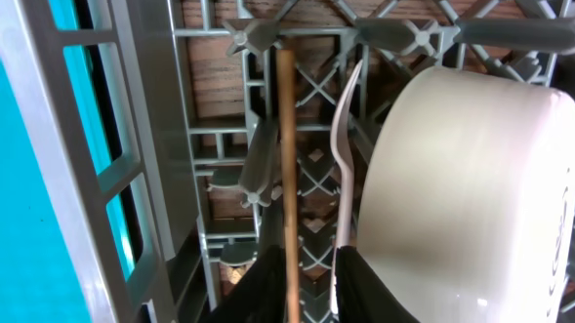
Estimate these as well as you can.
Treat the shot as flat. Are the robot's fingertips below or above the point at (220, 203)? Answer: The robot's fingertips appear below the point at (220, 203) in the shot.
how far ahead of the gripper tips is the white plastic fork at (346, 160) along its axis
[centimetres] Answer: It's 7.7 centimetres.
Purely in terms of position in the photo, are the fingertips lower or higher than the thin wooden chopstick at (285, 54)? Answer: In the photo, the fingertips appear lower than the thin wooden chopstick at (285, 54).
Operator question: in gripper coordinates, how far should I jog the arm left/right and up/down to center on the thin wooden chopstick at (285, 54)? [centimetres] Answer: Go 1.2 centimetres left and 4.7 centimetres up.
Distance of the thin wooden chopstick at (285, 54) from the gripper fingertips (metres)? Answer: It's 0.101 metres.
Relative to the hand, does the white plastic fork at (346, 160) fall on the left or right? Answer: For the white plastic fork at (346, 160), it's right.
